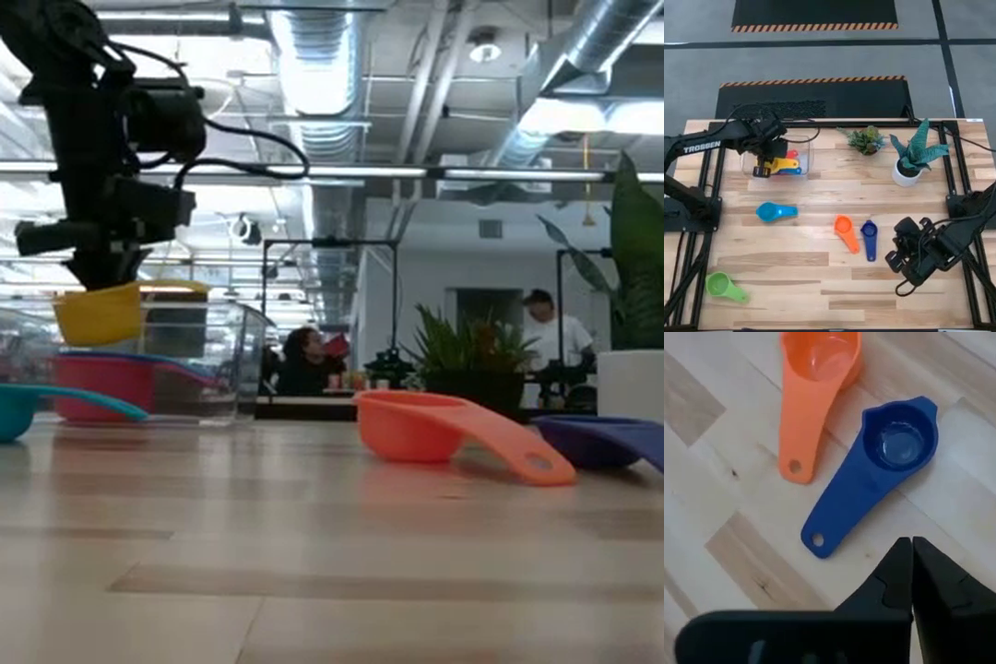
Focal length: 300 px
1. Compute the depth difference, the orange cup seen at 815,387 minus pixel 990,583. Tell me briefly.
Estimated 29 millimetres.
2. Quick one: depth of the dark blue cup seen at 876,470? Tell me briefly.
Maybe 201 millimetres.
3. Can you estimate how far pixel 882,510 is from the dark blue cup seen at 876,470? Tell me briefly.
About 32 millimetres.
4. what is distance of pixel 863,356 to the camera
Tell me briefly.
244 millimetres from the camera.
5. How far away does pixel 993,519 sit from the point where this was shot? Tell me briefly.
About 191 millimetres.
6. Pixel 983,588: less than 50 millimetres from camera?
no
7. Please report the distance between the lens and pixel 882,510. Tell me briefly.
Somewhere near 215 millimetres.
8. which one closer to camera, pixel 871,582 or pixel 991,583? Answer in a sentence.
Pixel 871,582 is nearer.
